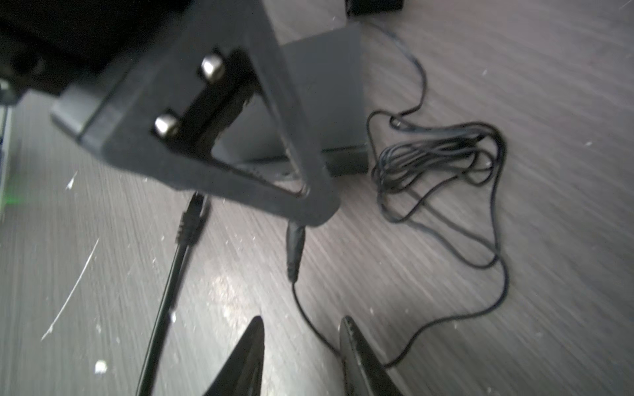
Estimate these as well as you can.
est. distance the table at (549, 309) to pixel (418, 335): 5.7cm
the table at (549, 309) range from camera: 9.8cm
proximity winner the plug at (295, 245) vs pixel (377, 188): the plug at (295, 245)
estimated depth of pixel (79, 159): 25.6cm
viewer distance to the switch at (326, 86): 14.7cm
